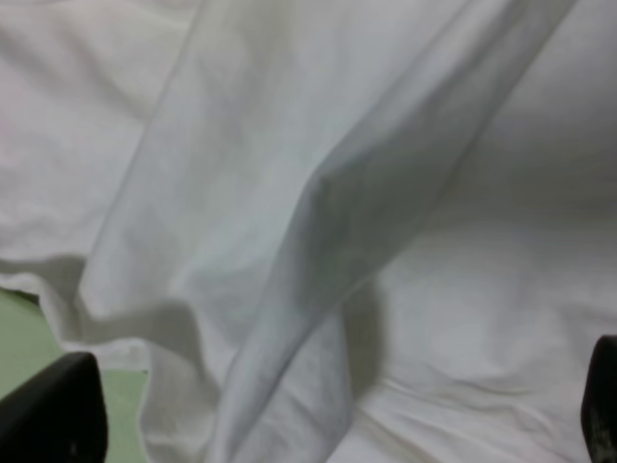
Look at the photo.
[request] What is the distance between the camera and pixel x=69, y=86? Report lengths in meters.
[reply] Seen from the camera, pixel x=69, y=86 lies at a depth of 0.233m.
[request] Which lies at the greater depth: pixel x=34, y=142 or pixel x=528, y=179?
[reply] Looking at pixel x=34, y=142 and pixel x=528, y=179, the one further back is pixel x=34, y=142.
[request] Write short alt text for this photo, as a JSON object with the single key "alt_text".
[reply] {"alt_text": "Rumpled white fabric on a green surface, seen between two dark gripper fingertips"}
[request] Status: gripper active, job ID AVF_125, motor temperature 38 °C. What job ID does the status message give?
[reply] AVF_125
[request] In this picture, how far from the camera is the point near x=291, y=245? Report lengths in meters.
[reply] The depth at the point near x=291, y=245 is 0.208m.
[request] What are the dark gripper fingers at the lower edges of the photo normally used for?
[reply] They are normally used for grasping and holding objects.
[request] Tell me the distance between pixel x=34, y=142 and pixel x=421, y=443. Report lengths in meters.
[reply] A string stretched from pixel x=34, y=142 to pixel x=421, y=443 would measure 0.175m.
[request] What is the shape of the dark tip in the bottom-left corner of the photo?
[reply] It has a rounded, blunt end.
